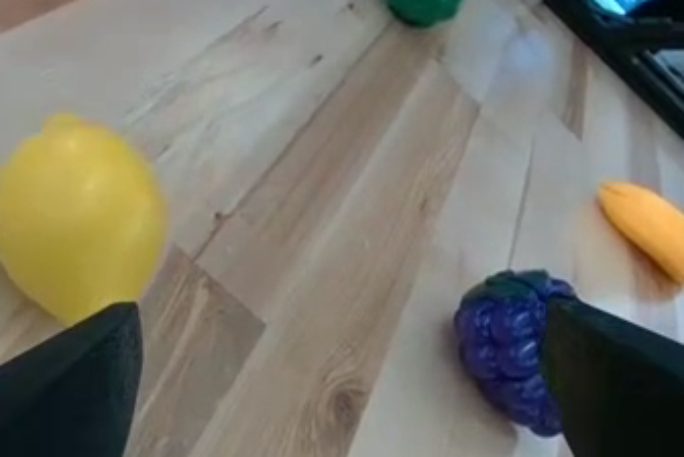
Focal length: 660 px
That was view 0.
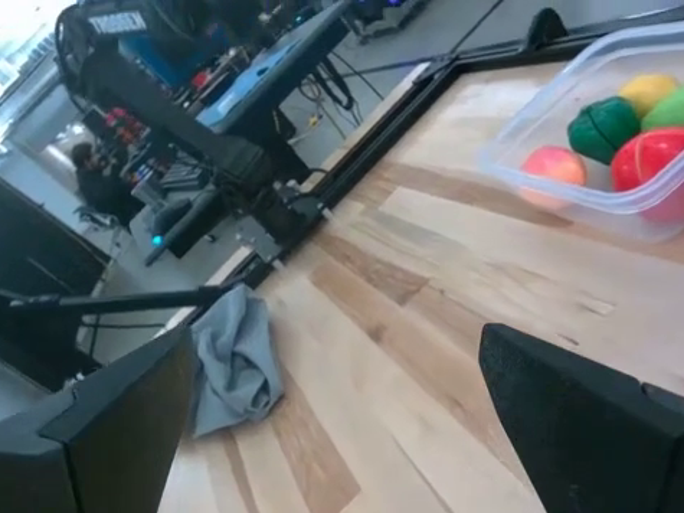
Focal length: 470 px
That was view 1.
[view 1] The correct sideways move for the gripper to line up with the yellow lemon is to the right.
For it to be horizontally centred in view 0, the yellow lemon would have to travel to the right.
